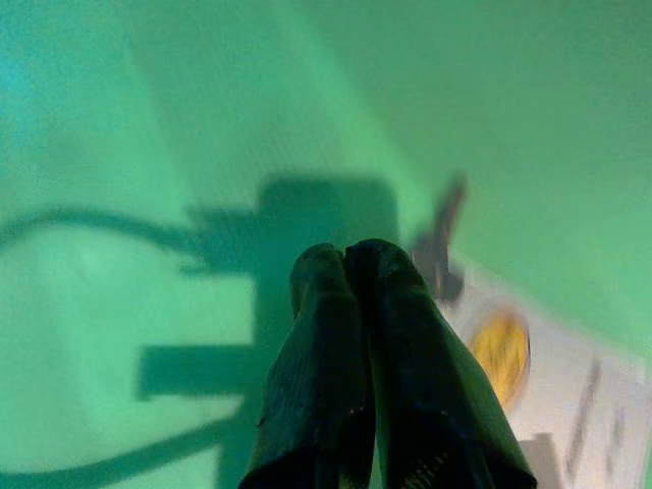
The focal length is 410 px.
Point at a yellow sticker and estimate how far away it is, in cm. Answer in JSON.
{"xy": [499, 346], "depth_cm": 11.9}
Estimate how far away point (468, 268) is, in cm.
12.5
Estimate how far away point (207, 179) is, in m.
0.127
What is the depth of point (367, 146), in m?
0.136
